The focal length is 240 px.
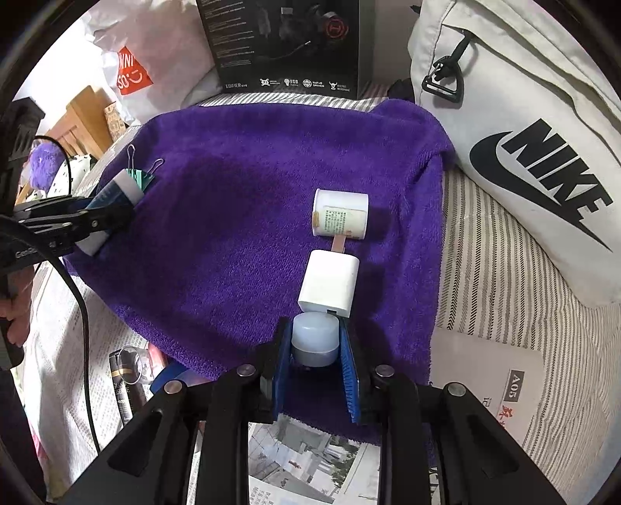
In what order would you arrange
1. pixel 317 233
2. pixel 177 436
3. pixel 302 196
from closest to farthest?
pixel 177 436 < pixel 317 233 < pixel 302 196

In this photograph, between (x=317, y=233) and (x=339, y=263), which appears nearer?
(x=339, y=263)

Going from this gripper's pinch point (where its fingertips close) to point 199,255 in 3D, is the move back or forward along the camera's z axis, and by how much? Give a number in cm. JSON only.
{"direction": "forward", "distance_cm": 2.8}

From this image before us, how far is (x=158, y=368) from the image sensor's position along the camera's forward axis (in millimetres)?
127

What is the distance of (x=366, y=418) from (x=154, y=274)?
0.171 metres

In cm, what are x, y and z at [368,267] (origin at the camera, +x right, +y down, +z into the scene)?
(3.2, 0.2, 14.2)

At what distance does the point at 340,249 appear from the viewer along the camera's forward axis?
13.4cm

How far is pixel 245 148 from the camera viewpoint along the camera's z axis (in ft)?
0.662

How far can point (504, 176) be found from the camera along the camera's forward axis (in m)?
0.132

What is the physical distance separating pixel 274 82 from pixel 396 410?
0.354 m

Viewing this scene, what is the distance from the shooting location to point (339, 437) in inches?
4.20

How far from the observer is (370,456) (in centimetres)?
9.9

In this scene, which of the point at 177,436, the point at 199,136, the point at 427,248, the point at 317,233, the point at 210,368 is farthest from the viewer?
the point at 199,136

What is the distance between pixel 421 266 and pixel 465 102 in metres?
0.136

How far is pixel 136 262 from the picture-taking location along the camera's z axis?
6.28 inches

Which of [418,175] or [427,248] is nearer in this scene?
[427,248]

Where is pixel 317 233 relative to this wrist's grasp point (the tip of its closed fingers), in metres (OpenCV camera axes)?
(0.000, -0.055, 0.014)

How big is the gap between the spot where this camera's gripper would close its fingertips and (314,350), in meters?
0.027

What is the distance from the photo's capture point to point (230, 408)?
0.057 m

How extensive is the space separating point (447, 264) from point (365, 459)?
0.134m

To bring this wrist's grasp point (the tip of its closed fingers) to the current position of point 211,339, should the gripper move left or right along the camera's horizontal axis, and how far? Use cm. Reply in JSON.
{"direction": "left", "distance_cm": 6.4}

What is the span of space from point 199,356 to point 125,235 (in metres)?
0.161

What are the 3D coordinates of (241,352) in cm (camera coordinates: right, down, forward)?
(-4.2, 5.0, 12.6)

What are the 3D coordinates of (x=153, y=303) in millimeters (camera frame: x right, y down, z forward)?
(-118, 28, 143)

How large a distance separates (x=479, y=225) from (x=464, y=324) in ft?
0.276

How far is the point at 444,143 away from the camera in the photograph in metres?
0.138
